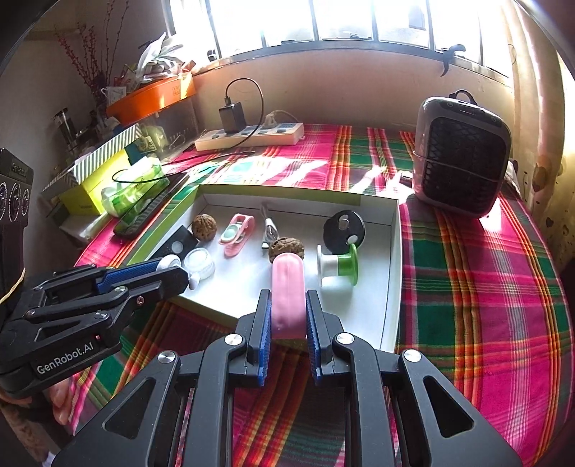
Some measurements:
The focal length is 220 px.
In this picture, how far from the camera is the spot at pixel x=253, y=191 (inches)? 9.7 in
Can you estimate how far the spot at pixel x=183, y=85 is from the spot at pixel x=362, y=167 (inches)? 20.2 in
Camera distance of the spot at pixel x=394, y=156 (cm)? 32.7 cm
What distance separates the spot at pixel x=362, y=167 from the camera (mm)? 310 mm
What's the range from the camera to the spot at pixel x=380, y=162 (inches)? 12.5 in
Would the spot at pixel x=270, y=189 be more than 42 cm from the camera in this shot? no
